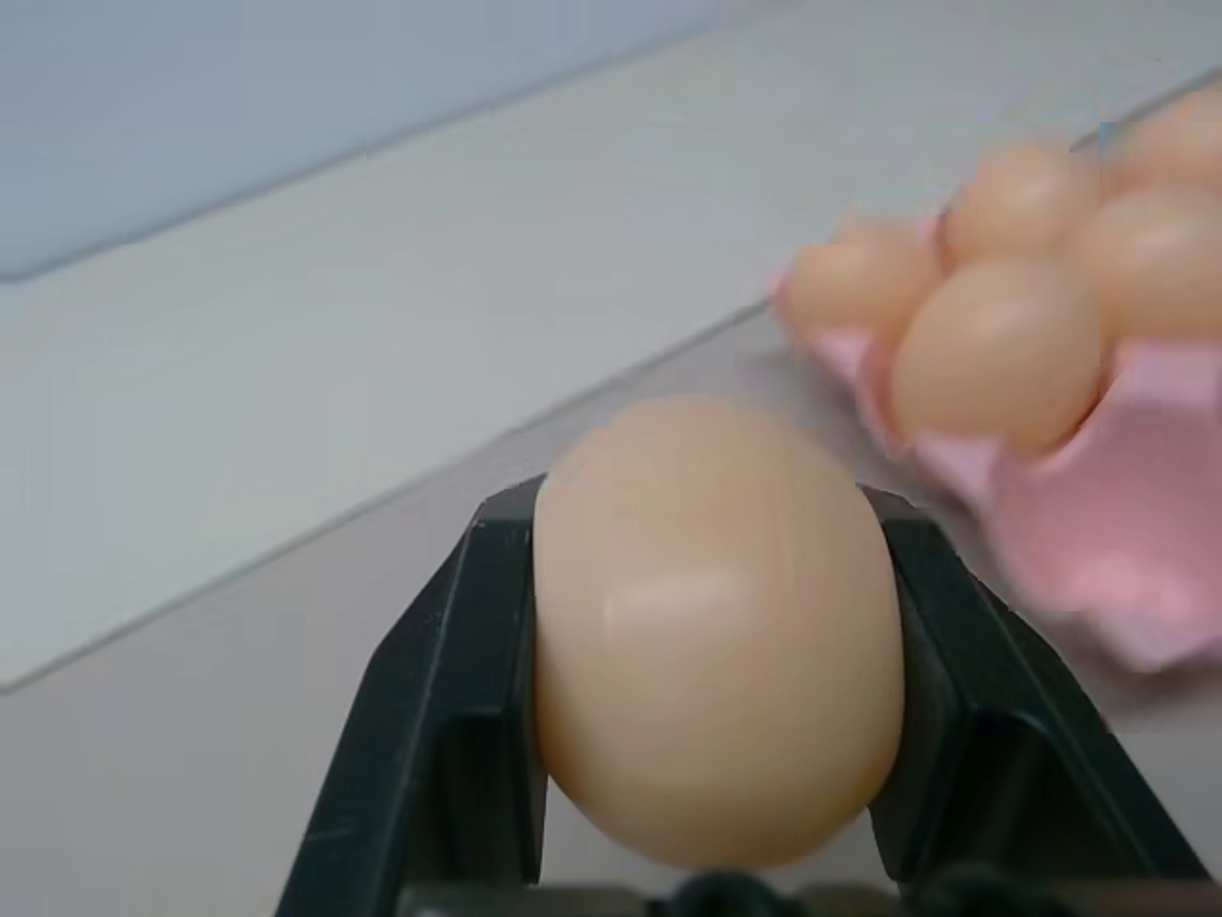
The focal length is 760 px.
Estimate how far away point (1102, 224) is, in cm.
15.3
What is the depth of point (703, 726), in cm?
6.1
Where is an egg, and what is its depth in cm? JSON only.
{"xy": [718, 654], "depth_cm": 6.1}
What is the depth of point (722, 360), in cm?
22.3
